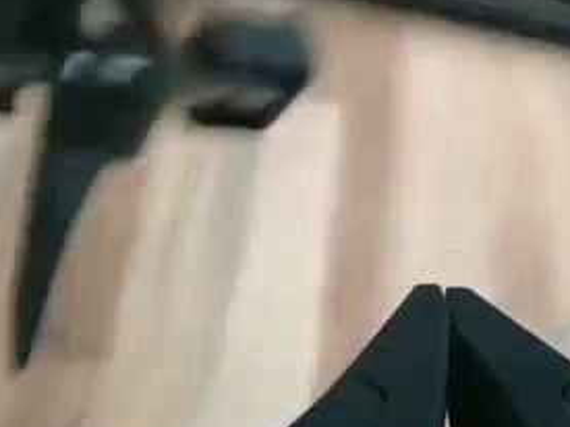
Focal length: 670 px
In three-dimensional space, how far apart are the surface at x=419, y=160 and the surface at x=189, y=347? 17.6 cm
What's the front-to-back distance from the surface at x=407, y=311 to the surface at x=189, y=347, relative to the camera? 23.0 cm
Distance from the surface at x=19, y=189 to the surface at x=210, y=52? 18.4 cm
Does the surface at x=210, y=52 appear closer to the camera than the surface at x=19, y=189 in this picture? yes
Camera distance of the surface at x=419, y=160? 40.4 cm
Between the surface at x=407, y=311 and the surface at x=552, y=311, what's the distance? 29.1 cm
